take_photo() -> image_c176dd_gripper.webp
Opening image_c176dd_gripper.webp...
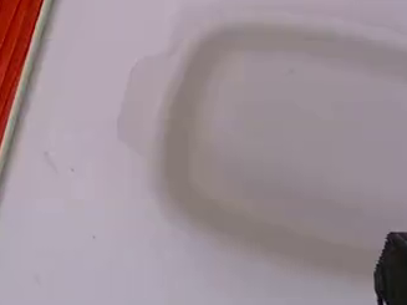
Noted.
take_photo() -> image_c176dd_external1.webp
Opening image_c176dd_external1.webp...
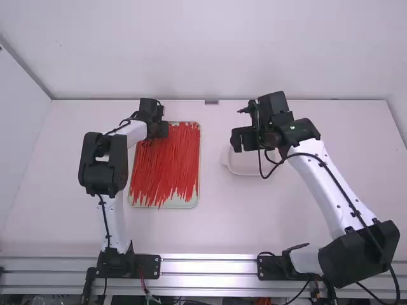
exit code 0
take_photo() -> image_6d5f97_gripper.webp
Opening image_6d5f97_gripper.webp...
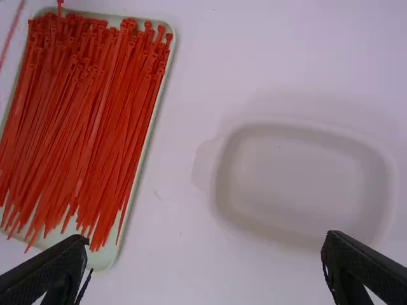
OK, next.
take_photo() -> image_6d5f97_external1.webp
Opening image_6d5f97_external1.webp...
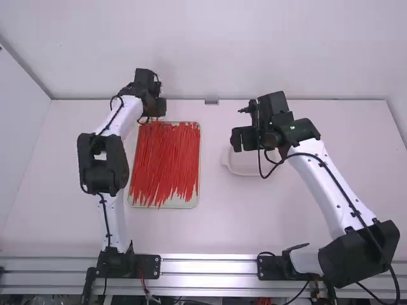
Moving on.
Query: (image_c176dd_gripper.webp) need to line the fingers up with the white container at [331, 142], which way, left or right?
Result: right
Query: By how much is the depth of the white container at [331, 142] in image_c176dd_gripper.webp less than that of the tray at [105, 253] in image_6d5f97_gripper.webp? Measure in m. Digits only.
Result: 0.048
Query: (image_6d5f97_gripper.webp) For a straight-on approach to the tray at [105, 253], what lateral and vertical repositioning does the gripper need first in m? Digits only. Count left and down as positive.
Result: [0.144, 0.210]
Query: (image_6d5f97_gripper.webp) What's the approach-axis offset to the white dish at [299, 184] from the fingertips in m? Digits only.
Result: 0.193
